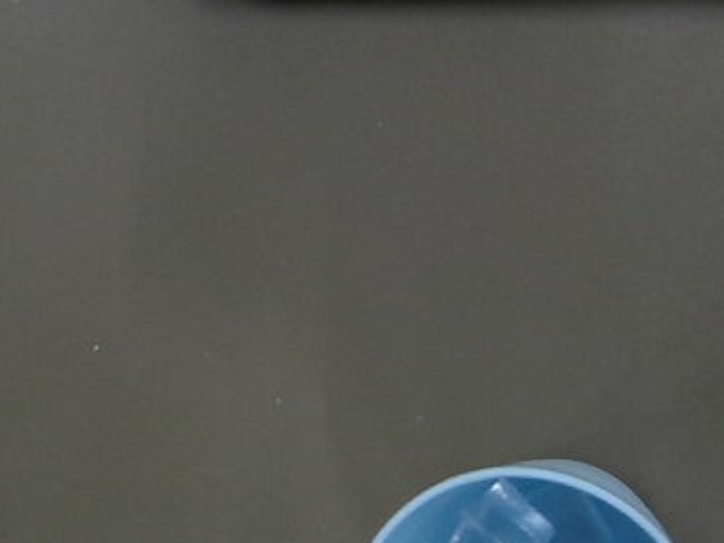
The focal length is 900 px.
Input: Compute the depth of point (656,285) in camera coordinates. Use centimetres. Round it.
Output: 25cm
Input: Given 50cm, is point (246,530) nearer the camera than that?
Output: Yes
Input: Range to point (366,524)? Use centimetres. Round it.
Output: 28cm
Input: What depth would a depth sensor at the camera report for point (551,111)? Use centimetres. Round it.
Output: 27cm
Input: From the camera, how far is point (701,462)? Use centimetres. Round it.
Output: 25cm
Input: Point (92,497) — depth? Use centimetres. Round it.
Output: 30cm
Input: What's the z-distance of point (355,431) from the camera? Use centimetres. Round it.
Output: 28cm
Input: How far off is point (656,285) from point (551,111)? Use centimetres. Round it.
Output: 6cm
